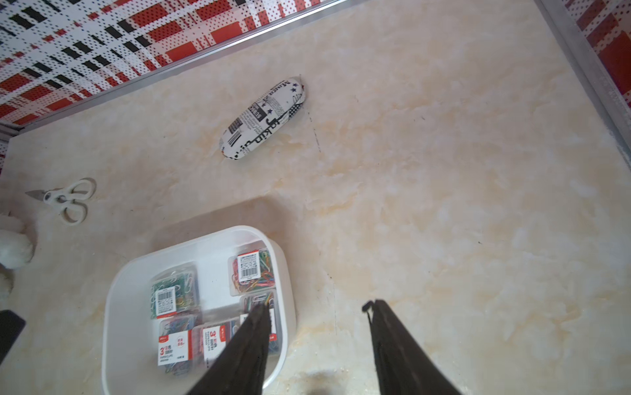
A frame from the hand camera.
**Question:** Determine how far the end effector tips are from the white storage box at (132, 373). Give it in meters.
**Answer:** 0.369 m

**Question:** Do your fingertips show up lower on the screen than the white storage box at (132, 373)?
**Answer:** no

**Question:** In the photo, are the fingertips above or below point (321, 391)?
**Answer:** above

